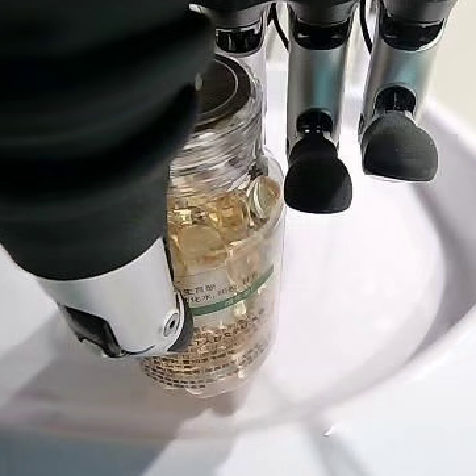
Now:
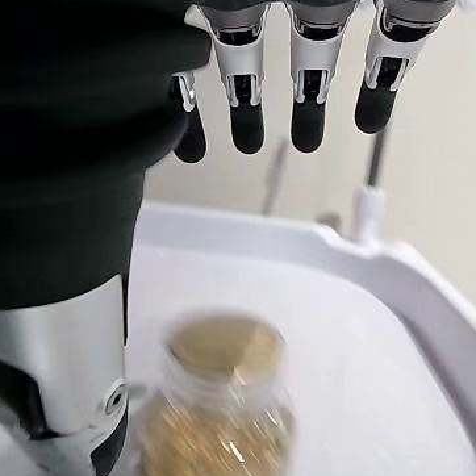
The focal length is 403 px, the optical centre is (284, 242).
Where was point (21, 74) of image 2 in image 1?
on the gripper
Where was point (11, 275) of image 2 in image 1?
on the gripper
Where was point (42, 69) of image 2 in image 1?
on the gripper
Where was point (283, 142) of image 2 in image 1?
out of view
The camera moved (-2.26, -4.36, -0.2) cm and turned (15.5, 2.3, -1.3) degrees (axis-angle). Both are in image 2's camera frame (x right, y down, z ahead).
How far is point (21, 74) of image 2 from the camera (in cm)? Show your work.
Match in image 1: it moves with the camera, so can't triangulate
Depth ≈ 4.0 cm
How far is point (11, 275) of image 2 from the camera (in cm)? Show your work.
Match in image 1: it moves with the camera, so can't triangulate
Depth ≈ 5.3 cm
